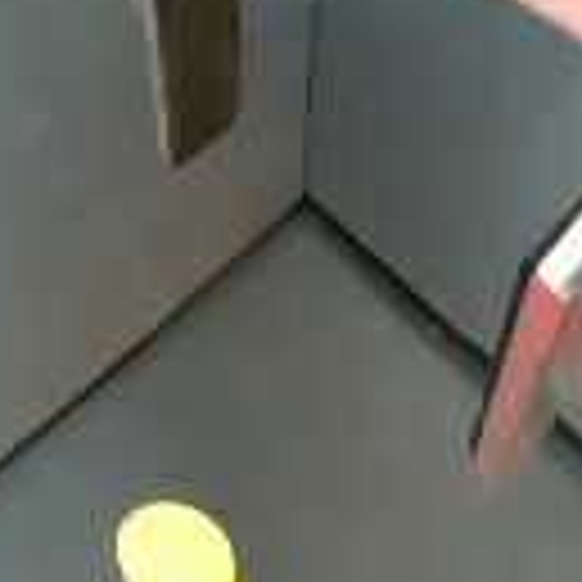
The camera is separated from the point at column 38, row 263 by 13.2 inches.
The camera is separated from the point at column 29, row 124 by 13.2 inches.
The camera is separated from the point at column 92, row 286 by 13.8 inches.
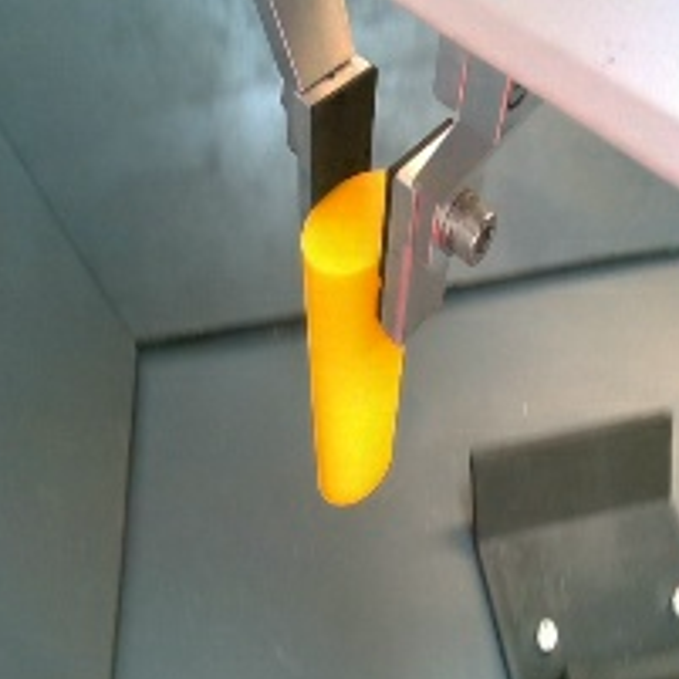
The camera is separated from the point at column 380, row 575 by 11.7 inches.
The camera is separated from the point at column 25, row 288 by 12.7 inches.
The camera is separated from the point at column 410, row 491 by 12.7 inches.
